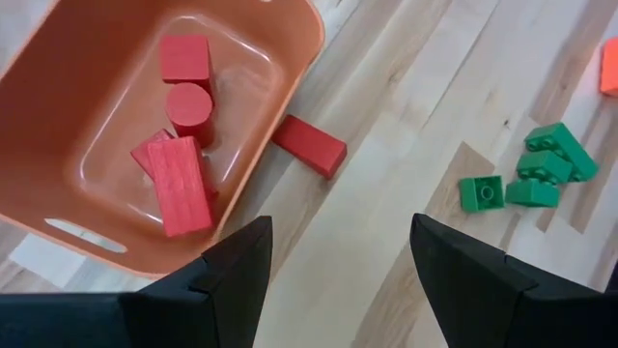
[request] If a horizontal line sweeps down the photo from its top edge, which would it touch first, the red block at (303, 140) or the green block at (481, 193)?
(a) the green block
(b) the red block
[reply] (b)
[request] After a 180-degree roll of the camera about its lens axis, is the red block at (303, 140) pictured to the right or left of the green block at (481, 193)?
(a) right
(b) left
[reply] (a)
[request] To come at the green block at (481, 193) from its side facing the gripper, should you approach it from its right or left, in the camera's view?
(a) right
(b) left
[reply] (b)
